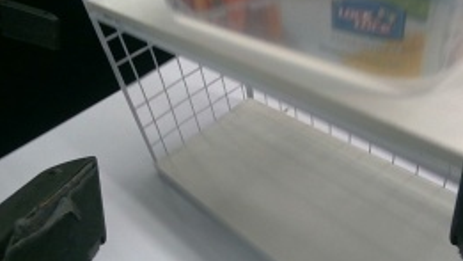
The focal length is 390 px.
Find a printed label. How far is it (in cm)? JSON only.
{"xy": [362, 16], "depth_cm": 14.5}
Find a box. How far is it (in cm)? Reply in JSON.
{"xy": [384, 4], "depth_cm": 13.7}
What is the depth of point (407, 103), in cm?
15.1
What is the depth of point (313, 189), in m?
0.37
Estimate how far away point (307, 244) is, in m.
0.33
